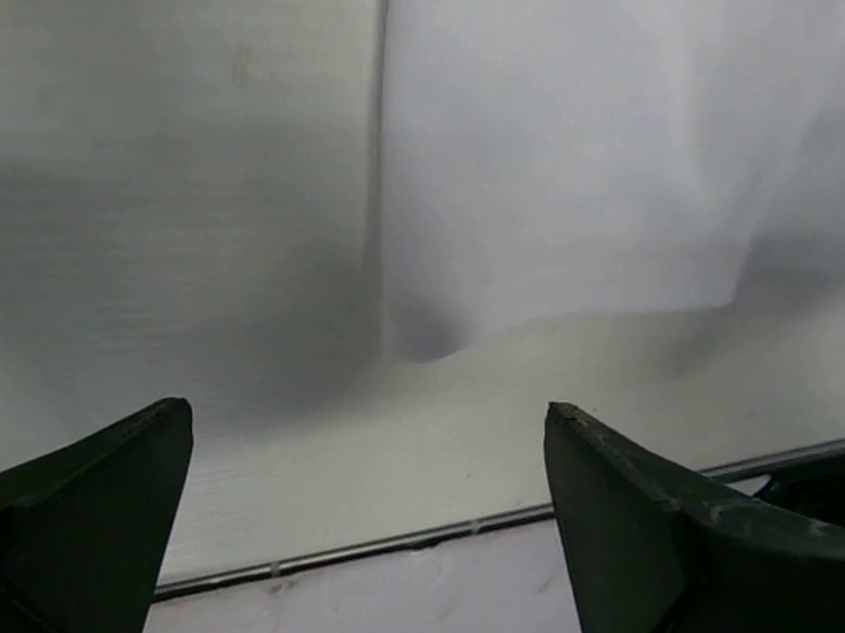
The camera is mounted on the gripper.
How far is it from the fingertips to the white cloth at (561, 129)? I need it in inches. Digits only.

3.6

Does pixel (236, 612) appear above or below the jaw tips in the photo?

below

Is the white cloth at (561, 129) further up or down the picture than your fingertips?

up

